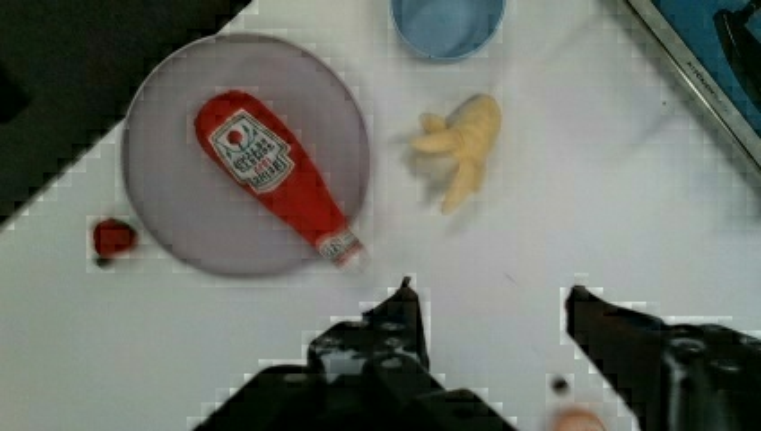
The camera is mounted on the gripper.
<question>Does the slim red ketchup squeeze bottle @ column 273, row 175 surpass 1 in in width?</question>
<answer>Yes</answer>
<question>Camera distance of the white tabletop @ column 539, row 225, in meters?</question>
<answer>0.558 m.</answer>
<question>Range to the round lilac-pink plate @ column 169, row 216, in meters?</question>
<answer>0.548 m, roughly.</answer>
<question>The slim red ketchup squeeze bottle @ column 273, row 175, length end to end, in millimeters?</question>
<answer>Around 206 mm long.</answer>
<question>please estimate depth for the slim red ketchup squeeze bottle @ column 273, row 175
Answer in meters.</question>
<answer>That's 0.514 m.</answer>
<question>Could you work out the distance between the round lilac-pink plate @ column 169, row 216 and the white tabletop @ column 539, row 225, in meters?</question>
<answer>My estimate is 0.368 m.</answer>
